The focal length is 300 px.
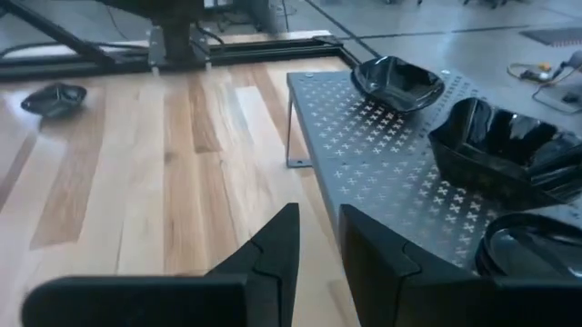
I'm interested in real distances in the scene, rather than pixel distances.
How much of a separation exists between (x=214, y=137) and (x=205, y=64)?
256 millimetres

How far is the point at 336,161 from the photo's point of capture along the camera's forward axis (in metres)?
0.230

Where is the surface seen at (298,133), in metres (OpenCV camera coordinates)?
(0.010, -0.054, 0.484)

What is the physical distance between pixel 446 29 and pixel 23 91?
14.030 ft

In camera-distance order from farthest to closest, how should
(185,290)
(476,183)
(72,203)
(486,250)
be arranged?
1. (72,203)
2. (476,183)
3. (486,250)
4. (185,290)

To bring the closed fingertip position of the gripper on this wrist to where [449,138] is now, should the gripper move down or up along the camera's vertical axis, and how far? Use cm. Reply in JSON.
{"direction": "up", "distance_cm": 3.9}

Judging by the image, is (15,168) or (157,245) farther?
(15,168)

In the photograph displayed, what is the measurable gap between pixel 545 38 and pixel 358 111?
4.711 m

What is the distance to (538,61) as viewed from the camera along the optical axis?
3.096 m

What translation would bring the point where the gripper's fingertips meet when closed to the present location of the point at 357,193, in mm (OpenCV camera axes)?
(35, 0, 97)

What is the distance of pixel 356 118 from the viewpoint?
10.86 inches

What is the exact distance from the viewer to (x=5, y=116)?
479 millimetres

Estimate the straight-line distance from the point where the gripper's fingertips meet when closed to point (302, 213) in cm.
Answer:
25.6

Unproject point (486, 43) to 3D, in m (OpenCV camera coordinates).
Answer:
(2.263, -1.431, 3.412)

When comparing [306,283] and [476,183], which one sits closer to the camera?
[476,183]

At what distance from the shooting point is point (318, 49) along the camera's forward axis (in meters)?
0.719

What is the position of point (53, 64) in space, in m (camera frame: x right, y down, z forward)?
(-0.487, -0.205, 0.596)

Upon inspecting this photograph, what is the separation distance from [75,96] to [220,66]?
0.282m

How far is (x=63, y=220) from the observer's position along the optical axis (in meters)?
0.336

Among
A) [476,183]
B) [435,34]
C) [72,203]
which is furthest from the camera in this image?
[435,34]

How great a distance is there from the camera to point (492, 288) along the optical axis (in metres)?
0.036

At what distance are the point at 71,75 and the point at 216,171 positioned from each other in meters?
0.427

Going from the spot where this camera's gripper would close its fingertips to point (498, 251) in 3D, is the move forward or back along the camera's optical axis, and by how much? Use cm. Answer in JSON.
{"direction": "forward", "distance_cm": 4.4}

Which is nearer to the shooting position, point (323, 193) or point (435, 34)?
point (323, 193)

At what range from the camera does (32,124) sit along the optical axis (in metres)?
0.466

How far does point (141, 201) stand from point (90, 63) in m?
0.418

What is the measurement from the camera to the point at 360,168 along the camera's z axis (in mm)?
225
